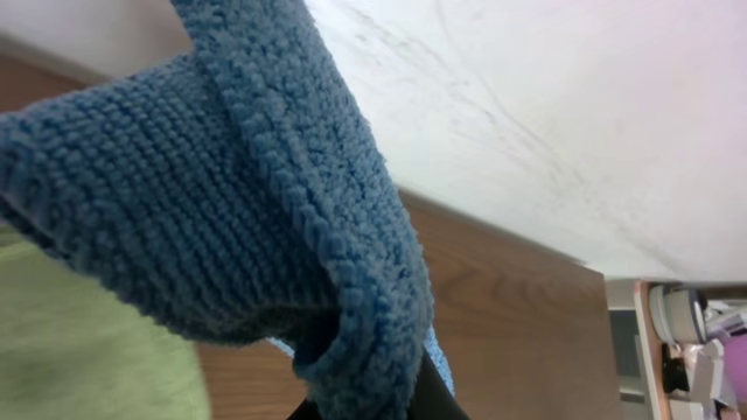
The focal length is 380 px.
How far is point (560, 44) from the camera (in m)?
0.285
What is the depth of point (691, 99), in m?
0.348
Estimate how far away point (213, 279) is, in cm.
6.7
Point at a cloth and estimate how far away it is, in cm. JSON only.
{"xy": [195, 182], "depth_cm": 6.7}
